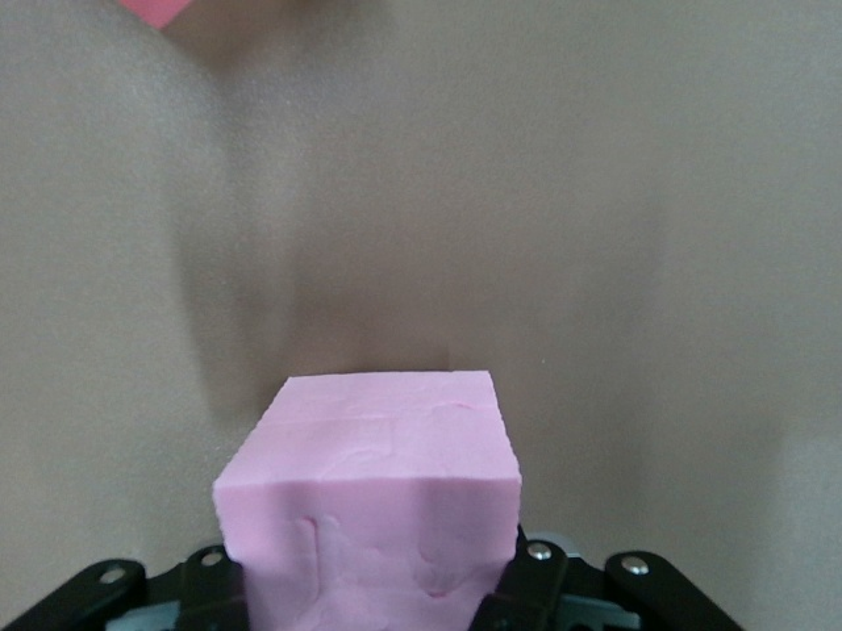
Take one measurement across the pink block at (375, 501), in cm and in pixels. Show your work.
True size ≈ 6.0 cm
Opposite edges: (215, 501), (519, 501)
Size in the image = 519 − 215 = 304 px
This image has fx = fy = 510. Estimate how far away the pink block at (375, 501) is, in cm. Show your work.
Depth = focal length × true size ÷ size in the image = 510 × 6.0 ÷ 304 = 10.1 cm
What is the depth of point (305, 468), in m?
0.103
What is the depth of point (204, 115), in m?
0.135
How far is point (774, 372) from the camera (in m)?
0.176
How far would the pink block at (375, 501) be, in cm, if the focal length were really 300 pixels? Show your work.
Depth = focal length × true size ÷ size in the image = 300 × 6.0 ÷ 304 = 5.9 cm
